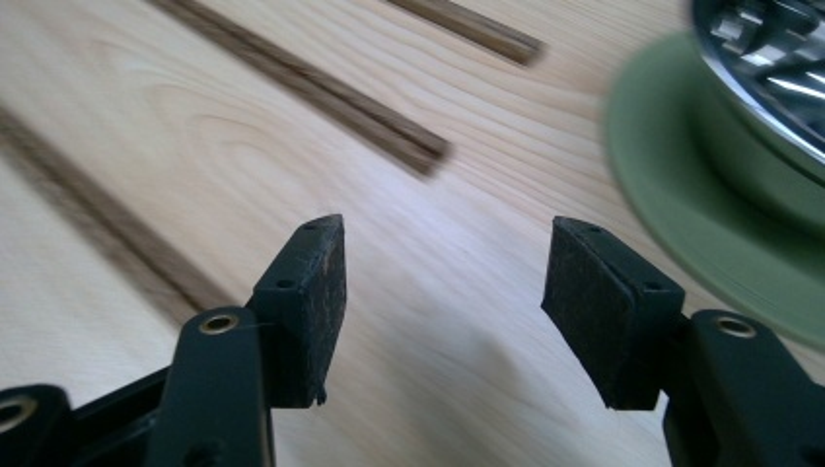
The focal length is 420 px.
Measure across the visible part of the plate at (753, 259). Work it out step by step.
Real size ≈ 12.2 cm
Edges: (626, 68), (803, 341)
Size in the image = √((803 − 626)² + (341 − 68)²) = 325 px
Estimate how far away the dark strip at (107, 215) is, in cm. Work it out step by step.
Real size ≈ 1.6 cm
Edges: (87, 239), (119, 202)
Size in the image = √((119 − 87)² + (239 − 202)²) = 49 px
Distance from the camera = focal length × real size / size in the image = 420 × 1.6 / 49 = 13.7 cm
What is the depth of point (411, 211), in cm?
14.9
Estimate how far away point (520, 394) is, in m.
0.120
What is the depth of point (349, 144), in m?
0.165
